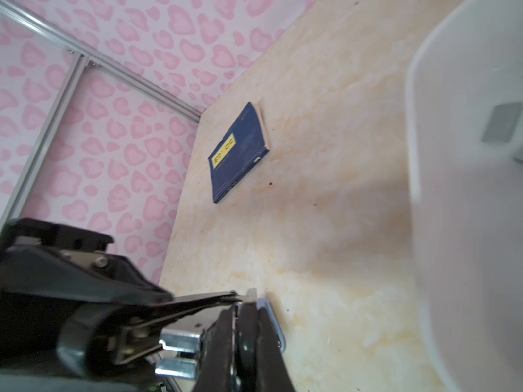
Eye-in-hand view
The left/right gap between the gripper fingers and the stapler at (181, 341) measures 2.3 cm to the left.
